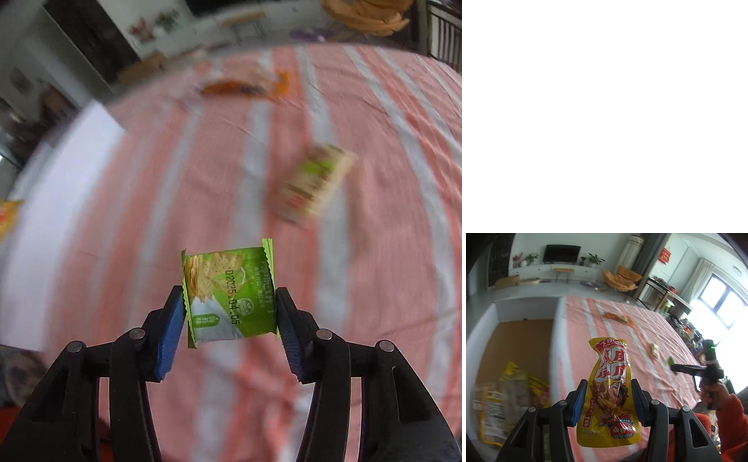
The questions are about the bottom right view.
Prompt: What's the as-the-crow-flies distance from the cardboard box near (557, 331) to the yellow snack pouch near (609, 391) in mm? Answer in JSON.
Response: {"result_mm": 188}

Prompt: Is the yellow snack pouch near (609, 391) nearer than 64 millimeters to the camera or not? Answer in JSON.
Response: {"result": false}

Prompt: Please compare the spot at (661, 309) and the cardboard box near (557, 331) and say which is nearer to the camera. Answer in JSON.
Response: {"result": "cardboard box near (557, 331)"}

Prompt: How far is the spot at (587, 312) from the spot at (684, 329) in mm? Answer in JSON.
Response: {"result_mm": 1110}

